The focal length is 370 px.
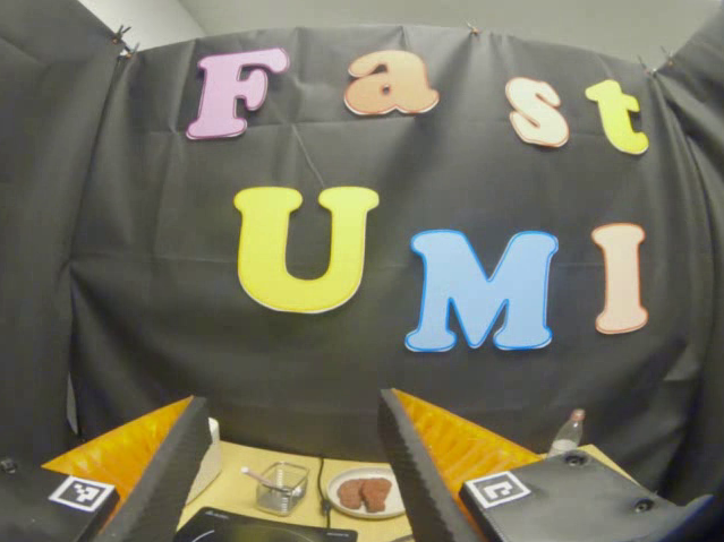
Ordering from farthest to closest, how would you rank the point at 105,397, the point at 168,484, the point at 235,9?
the point at 235,9 > the point at 105,397 > the point at 168,484

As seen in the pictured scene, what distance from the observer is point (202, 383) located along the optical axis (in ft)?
2.69

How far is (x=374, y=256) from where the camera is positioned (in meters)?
0.83

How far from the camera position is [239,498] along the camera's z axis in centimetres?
58.1

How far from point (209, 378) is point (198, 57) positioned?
117.3 cm

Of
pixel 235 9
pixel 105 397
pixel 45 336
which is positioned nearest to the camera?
pixel 45 336

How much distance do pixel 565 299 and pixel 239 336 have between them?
814 millimetres

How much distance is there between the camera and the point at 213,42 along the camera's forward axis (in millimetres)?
958

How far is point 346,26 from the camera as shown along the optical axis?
3.157 ft

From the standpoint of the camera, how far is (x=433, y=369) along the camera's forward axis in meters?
0.81

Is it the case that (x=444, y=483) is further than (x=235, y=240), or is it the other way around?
(x=235, y=240)

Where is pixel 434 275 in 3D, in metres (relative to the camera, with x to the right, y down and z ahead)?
(0.168, 0.014, 0.824)

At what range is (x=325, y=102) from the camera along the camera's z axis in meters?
0.91

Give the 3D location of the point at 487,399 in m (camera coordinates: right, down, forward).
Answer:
(0.320, 0.358, 0.805)

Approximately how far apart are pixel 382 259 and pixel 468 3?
2343mm

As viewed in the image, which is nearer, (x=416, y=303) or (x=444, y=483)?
(x=444, y=483)

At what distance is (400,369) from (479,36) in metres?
1.19

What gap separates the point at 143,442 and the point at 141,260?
2.979 ft

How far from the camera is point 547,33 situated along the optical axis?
6.032ft

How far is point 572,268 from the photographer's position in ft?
2.70

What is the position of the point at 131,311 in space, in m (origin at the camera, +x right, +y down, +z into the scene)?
(-0.605, 0.139, 0.823)

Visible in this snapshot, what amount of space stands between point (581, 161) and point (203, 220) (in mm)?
1073

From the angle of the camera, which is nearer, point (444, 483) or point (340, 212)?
point (444, 483)
